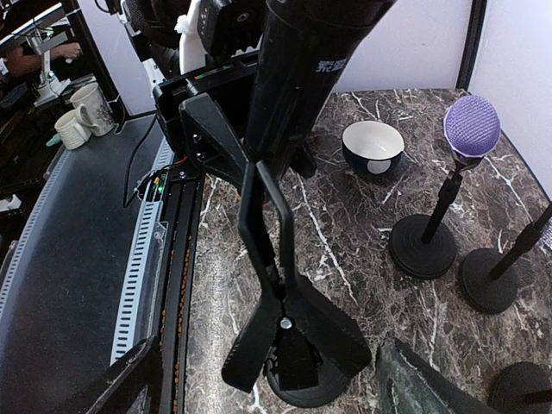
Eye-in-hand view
Relative to the gripper, how far over to the left or right is the purple microphone at pixel (423, 246) (cm)? Count right as positive. -> 23.2
How far forward is the purple microphone at pixel (423, 246), measured from the fingertips along where the gripper points (cm)? -> 27.5
